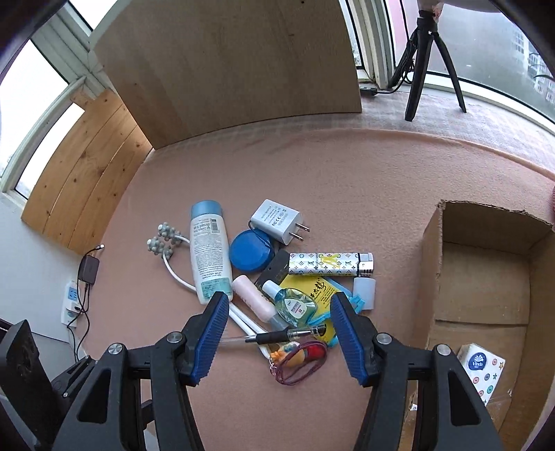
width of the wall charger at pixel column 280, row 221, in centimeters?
around 3.7 centimeters
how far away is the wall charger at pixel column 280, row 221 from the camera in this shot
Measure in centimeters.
around 22.4 centimeters
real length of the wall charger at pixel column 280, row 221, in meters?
around 0.052 meters
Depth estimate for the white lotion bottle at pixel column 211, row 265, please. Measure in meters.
around 0.226 meters
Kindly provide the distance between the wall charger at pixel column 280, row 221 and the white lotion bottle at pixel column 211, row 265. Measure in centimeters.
around 8.9 centimeters
